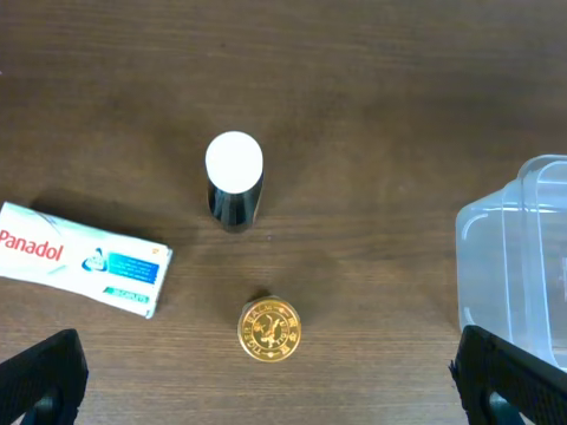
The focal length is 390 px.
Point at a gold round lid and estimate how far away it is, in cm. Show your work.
Pixel: (268, 322)
Endpoints: (269, 298), (269, 361)
Apparent size = 361 - 298 = 63 px
True size ~ 3.9 cm
Depth = focal length * true size / apparent size = 390 * 3.9 / 63 = 24.1 cm
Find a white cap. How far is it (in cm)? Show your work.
Pixel: (234, 152)
Endpoints: (234, 131), (234, 193)
Apparent size = 193 - 131 = 62 px
True size ~ 3.2 cm
Depth = focal length * true size / apparent size = 390 * 3.2 / 62 = 20.1 cm
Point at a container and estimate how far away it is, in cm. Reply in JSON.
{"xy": [554, 234], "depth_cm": 32.1}
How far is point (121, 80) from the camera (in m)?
0.323
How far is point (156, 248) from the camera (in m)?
0.269
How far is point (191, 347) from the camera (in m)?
0.285
